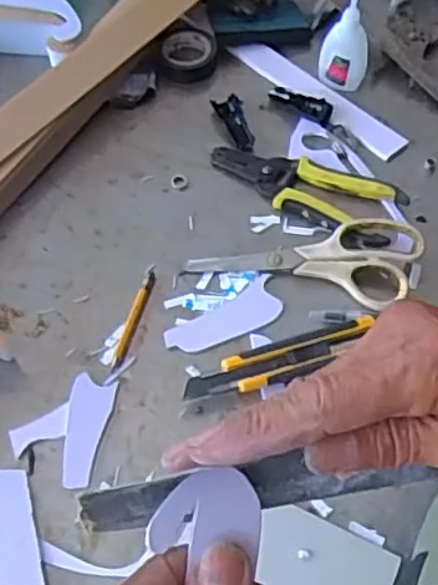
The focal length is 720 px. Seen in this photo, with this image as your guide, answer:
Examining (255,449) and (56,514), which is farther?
(56,514)

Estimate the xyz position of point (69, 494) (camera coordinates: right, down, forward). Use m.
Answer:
(-0.101, 0.137, 0.492)

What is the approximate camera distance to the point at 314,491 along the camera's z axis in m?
0.273

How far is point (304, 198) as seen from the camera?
2.002 ft

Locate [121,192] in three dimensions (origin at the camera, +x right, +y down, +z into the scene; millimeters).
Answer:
(-85, -87, 629)

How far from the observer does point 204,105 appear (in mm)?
679

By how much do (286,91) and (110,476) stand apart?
0.388m

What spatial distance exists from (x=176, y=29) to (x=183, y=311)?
314mm

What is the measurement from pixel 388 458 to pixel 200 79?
0.519 metres

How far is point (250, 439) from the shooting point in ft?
0.798

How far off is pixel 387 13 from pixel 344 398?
604 millimetres

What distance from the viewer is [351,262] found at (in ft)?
1.875

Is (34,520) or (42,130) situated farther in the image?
(42,130)

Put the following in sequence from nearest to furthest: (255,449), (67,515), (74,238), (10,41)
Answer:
(255,449), (67,515), (74,238), (10,41)

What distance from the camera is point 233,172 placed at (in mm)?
635

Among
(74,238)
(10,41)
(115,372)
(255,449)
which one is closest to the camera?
(255,449)

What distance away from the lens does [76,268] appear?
590 mm

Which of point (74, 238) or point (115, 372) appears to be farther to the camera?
point (74, 238)

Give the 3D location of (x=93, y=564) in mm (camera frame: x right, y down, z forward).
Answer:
(-81, 177, 473)

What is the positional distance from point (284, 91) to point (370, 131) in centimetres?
9.0

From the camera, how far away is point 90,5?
760mm

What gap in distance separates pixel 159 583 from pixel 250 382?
0.928 ft

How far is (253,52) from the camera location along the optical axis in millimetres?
700
